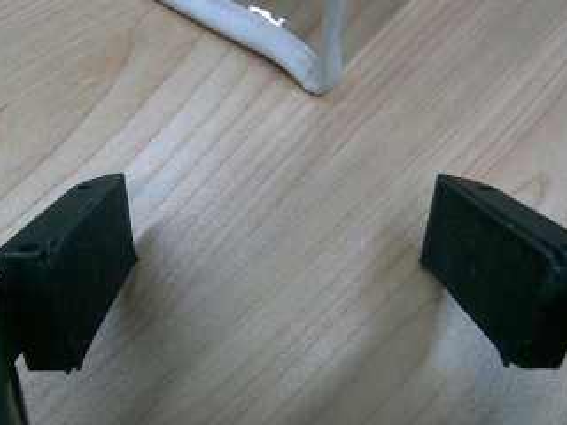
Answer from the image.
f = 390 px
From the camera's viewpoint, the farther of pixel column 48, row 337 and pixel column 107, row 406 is pixel column 107, row 406.
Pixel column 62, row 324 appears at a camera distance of six centimetres.
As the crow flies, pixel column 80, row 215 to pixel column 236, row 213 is five centimetres.
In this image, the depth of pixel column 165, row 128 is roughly twelve centimetres.
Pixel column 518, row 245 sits seven centimetres from the camera.
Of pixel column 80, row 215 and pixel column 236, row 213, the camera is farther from pixel column 236, row 213.
